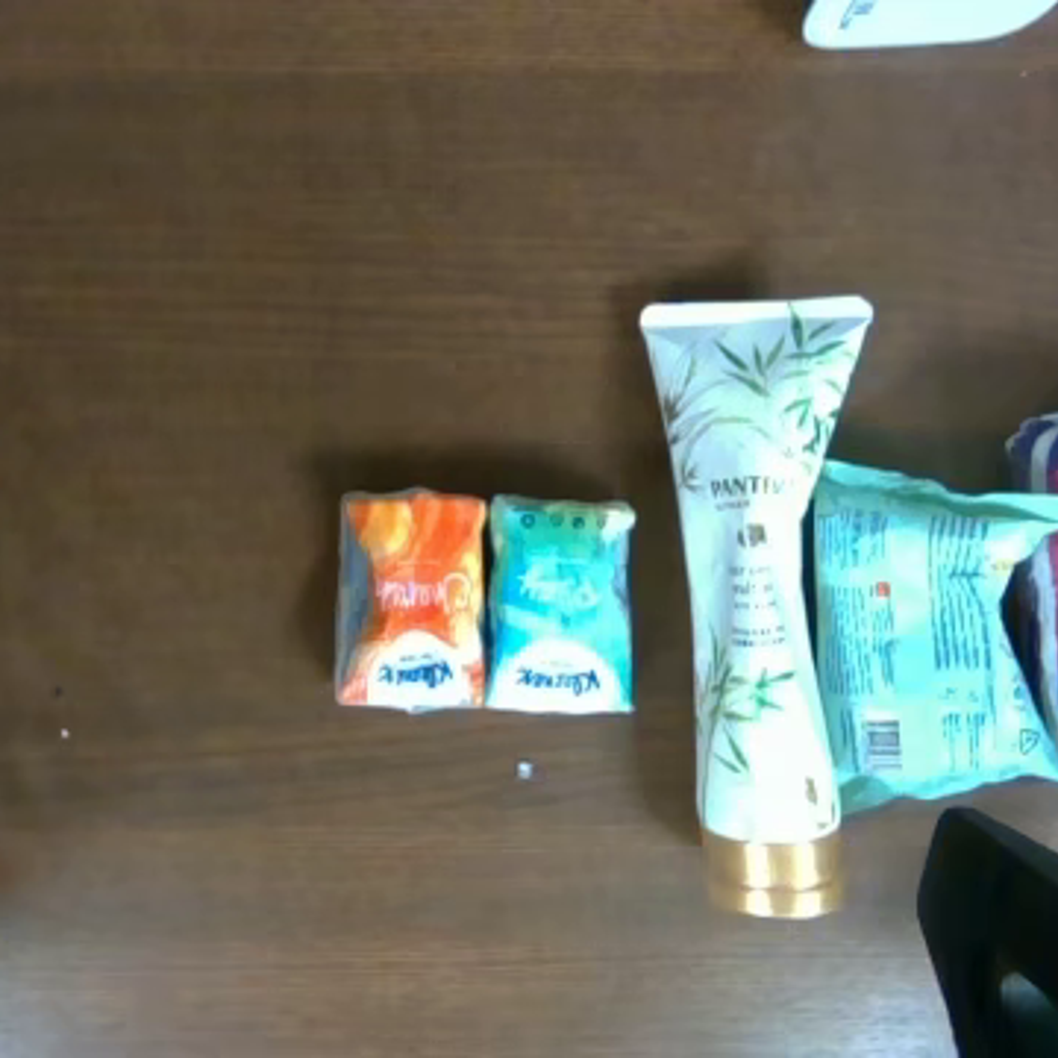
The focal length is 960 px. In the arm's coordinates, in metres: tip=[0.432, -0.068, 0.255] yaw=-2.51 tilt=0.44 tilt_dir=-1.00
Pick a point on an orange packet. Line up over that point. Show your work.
Orange packet: at (412, 665)
Going straight down, the gripper lands at: (436, 619)
Gap right in the picture ≈ -0.008 m
Gap up in the picture ≈ -0.016 m
Picture right, in the arm's axes = (cos(yaw), sin(yaw)) = (cos(-2.51), sin(-2.51)) = (-0.807, -0.590)
Picture up, in the arm's axes = (-sin(yaw), cos(yaw)) = (0.590, -0.807)
Move = gap right · picture right + gap up · picture up = -0.008 · (-0.807, -0.590) + (-0.016) · (0.590, -0.807) = (-0.003, 0.018) m
Goal = tip + move = (0.432, -0.068) + (-0.003, 0.018) = (0.429, -0.050) m
Distance to move = √((-0.003)² + 0.018²) = 0.018 m
Lined up before the move (within 0.02 m)? 0.018 < 0.02, so yes
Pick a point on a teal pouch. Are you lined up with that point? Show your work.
Teal pouch: at (936, 724)
Going straight down, the gripper lands at: (436, 619)
Gap right in the picture ≈ 0.174 m
Gap up in the picture ≈ -0.036 m
Picture right, in the arm's axes = (cos(yaw), sin(yaw)) = (cos(-2.51), sin(-2.51)) = (-0.807, -0.590)
Picture up, in the arm's axes = (-sin(yaw), cos(yaw)) = (0.590, -0.807)
Move = gap right · picture right + gap up · picture up = 0.174 · (-0.807, -0.590) + (-0.036) · (0.590, -0.807) = (-0.162, -0.074) m
Goal = tip + move = (0.432, -0.068) + (-0.162, -0.074) = (0.270, -0.142) m
Distance to move = √((-0.162)² + (-0.074)²) = 0.178 m
Lined up (within 0.02 m)? 0.178 ≥ 0.02, so no
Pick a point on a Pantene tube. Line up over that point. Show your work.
Pantene tube: at (753, 357)
Going straight down, the gripper lands at: (436, 619)
Gap right in the picture ≈ 0.106 m
Gap up in the picture ≈ 0.089 m
Picture right, in the arm's axes = (cos(yaw), sin(yaw)) = (cos(-2.51), sin(-2.51)) = (-0.807, -0.590)
Picture up, in the arm's axes = (-sin(yaw), cos(yaw)) = (0.590, -0.807)
Move = gap right · picture right + gap up · picture up = 0.106 · (-0.807, -0.590) + 0.089 · (0.590, -0.807) = (-0.033, -0.134) m
Goal = tip + move = (0.432, -0.068) + (-0.033, -0.134) = (0.399, -0.202) m
Distance to move = √((-0.033)² + (-0.134)²) = 0.138 m
Lined up before the move (within 0.02 m)? 0.138 ≥ 0.02, so no
